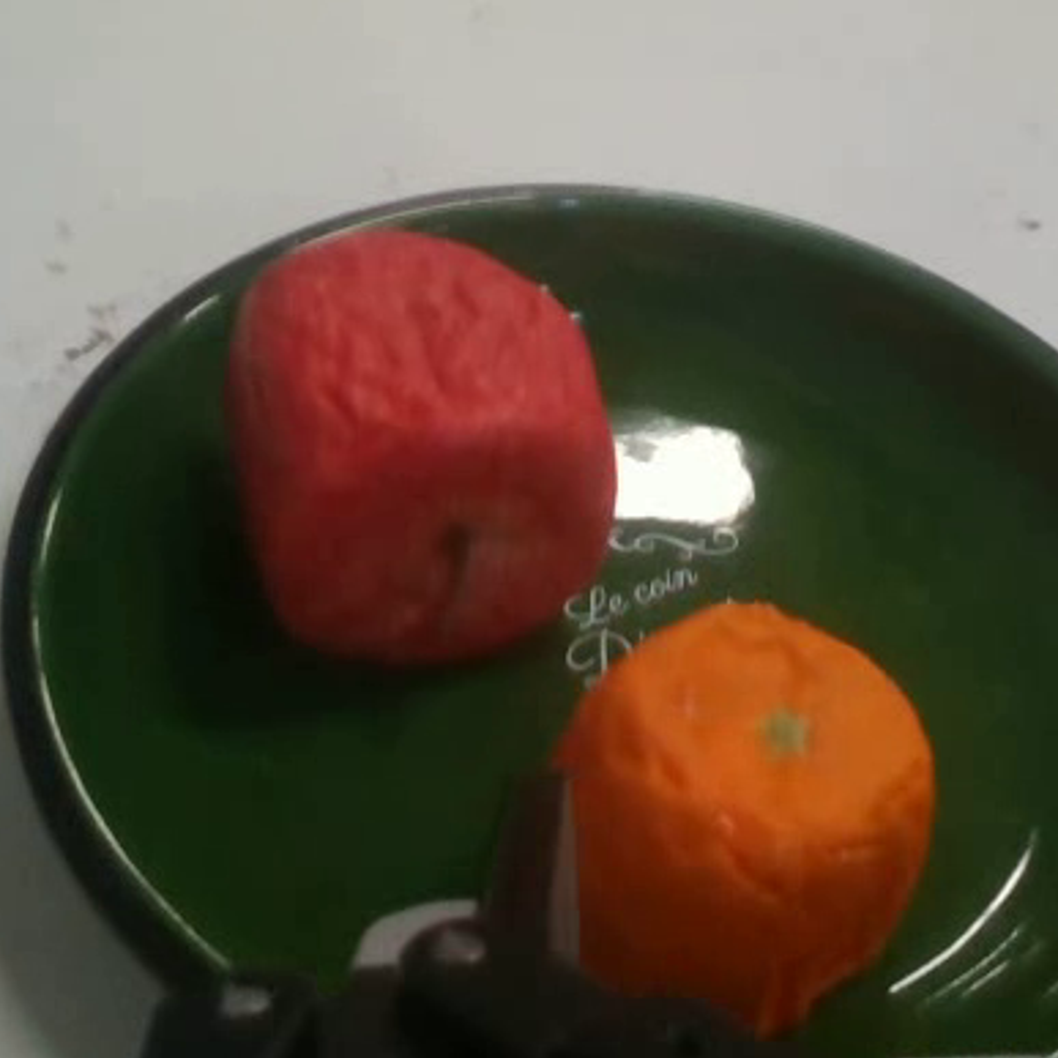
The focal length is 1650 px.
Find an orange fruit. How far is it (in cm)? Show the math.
Pixel: (747, 805)
Edges: (556, 757), (923, 866)
Size in the image = √((923 − 556)² + (866 − 757)²) = 383 px
Physical size ≈ 6.1 cm
Depth = focal length × physical size ÷ size in the image = 1650 × 6.1 ÷ 383 = 26.3 cm
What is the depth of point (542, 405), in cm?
27.9
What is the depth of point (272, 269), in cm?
30.1
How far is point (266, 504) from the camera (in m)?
0.281
